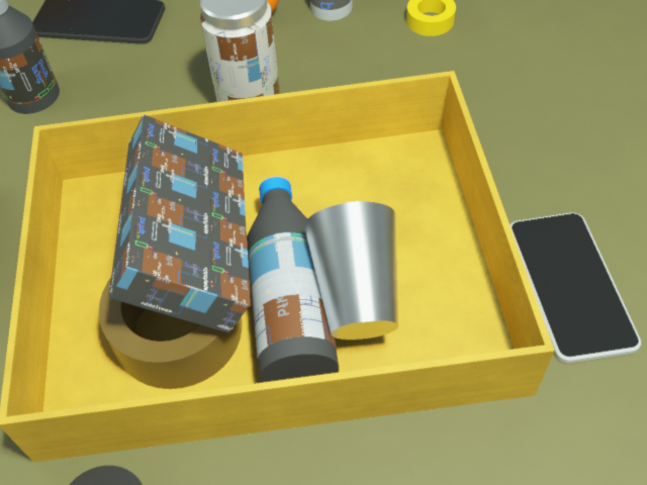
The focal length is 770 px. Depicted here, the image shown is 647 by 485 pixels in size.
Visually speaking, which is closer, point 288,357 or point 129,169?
point 288,357

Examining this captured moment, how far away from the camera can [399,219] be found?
719mm

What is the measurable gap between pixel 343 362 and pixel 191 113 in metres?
0.275

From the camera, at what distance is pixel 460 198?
732 mm

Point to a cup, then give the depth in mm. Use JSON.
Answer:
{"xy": [356, 268], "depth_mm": 581}

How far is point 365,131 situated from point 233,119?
0.443ft

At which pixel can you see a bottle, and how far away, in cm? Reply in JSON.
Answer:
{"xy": [286, 291], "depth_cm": 60.3}

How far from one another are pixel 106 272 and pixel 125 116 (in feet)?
0.485

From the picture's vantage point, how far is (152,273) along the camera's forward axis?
53.5 centimetres

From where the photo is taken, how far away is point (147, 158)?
0.623 meters

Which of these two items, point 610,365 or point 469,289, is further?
point 469,289

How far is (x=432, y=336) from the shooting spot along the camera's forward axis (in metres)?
0.645

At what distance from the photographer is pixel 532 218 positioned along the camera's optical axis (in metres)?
0.709

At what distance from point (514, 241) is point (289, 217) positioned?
0.183 metres

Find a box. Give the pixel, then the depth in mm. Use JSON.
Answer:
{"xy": [182, 227], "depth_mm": 586}

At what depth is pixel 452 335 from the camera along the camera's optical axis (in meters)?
0.645

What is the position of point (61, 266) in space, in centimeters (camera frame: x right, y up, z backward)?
(-24.4, -2.2, -70.1)

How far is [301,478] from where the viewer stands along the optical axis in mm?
581

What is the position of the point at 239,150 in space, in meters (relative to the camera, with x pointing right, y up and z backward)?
(-0.085, 0.093, -0.767)

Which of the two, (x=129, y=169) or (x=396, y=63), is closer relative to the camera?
(x=129, y=169)
